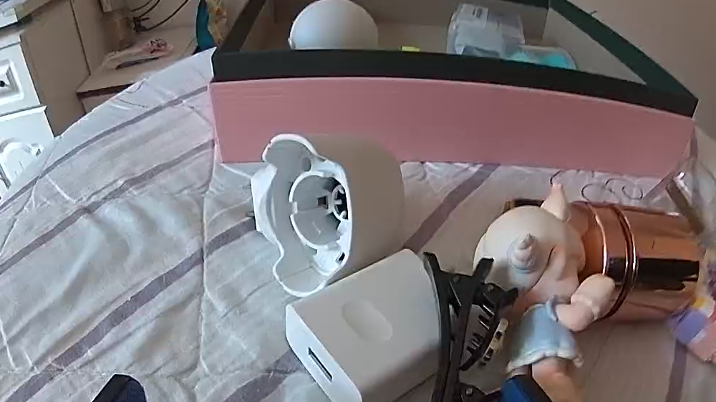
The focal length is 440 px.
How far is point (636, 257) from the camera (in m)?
0.123
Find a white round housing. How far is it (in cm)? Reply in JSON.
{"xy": [329, 219], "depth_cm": 15.7}
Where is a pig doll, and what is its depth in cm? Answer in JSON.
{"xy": [544, 284], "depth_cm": 12.0}
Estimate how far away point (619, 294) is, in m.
0.127
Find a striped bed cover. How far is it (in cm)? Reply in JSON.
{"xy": [100, 284], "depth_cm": 16.2}
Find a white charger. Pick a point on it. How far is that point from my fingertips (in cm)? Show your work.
Where the fingertips would meet: pixel (317, 367), depth ~ 13.1 cm
White charger: pixel (365, 334), depth ~ 12.5 cm
Ahead = object depth - fingertip depth = 12.5 - 13.1 = -0.6 cm
Right of the fingertips ~ 1.4 cm
Down from the fingertips ~ -1.1 cm
Total distance = sqrt(ahead**2 + right**2 + down**2) = sqrt((-0.6)**2 + 1.4**2 + (-1.1)**2) = 1.9 cm
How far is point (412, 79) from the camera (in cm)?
19.0
